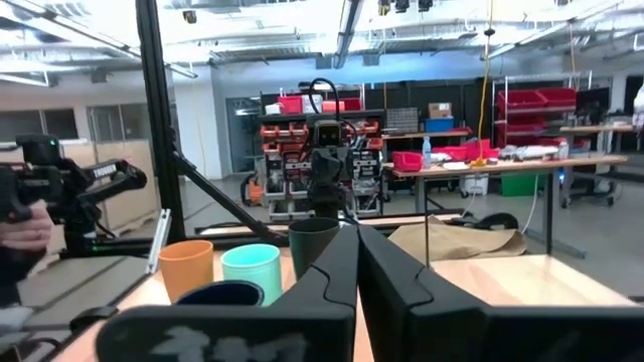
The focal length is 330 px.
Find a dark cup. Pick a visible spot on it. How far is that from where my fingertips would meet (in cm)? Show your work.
Where the fingertips would meet: pixel (354, 237), depth: about 10.9 cm
Dark cup: pixel (228, 292), depth: about 39.6 cm
Ahead = object depth - fingertip depth = 39.6 - 10.9 = 28.7 cm
Right of the fingertips: about -12.6 cm
Down from the fingertips: about 11.6 cm
Total distance = sqrt(ahead^2 + right^2 + down^2) = sqrt(28.7^2 + (-12.6)^2 + 11.6^2) = 33.4 cm
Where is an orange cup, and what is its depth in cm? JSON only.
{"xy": [191, 278], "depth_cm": 45.9}
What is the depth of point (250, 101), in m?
5.353
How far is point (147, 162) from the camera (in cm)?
422.8
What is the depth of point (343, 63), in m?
5.135
